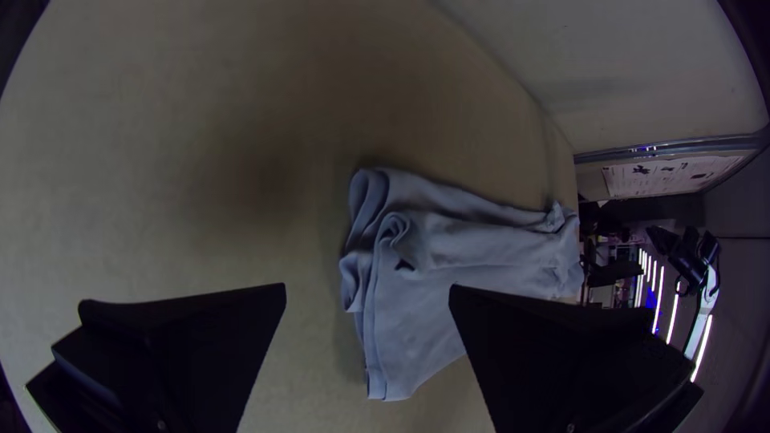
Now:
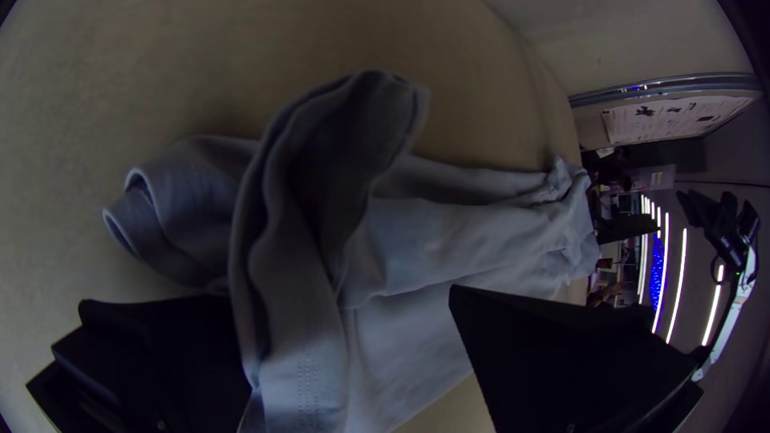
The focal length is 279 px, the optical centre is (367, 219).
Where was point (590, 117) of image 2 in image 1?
[591, 172]
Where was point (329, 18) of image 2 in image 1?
[452, 109]
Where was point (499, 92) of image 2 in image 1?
[522, 155]
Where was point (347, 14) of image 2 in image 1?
[458, 107]
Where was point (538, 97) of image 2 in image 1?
[548, 157]
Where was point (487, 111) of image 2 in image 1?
[515, 168]
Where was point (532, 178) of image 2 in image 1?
[535, 215]
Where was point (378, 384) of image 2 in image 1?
hidden
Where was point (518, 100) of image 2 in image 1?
[534, 160]
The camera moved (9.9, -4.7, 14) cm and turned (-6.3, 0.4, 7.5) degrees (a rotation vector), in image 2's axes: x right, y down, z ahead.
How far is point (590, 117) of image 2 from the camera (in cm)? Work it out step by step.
Match in image 1: (591, 172)
Lens distortion: too large to triangulate
Depth by eye ≈ 82.9 cm
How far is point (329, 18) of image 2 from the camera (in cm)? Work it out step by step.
Match in image 1: (452, 109)
Lens distortion: too large to triangulate
Depth by eye ≈ 13.3 cm
